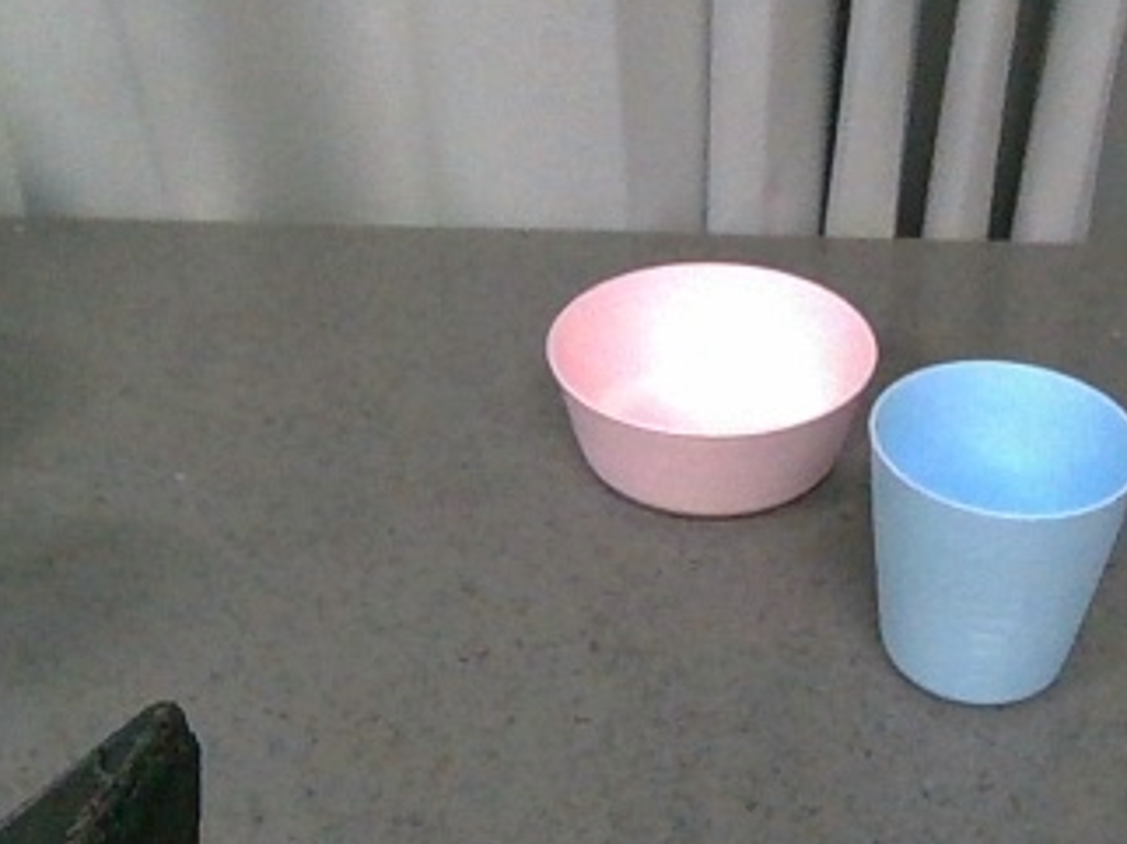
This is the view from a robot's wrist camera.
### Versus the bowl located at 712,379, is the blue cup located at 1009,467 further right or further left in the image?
right

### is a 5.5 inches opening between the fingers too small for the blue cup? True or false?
false

